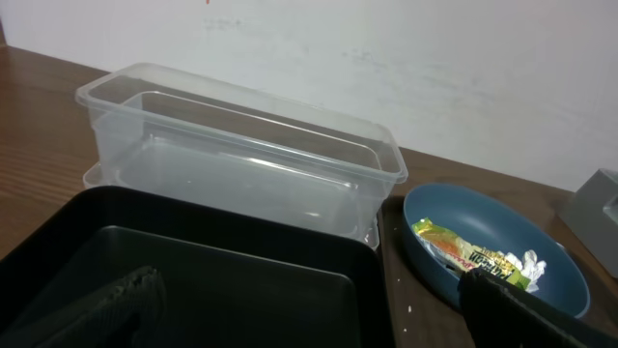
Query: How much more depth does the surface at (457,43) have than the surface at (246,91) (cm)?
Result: around 12.6 centimetres
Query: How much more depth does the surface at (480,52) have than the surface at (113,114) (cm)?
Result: around 25.4 centimetres
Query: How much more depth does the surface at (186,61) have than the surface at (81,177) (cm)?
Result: around 21.6 centimetres
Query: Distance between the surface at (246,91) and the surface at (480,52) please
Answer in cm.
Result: around 40.5 centimetres
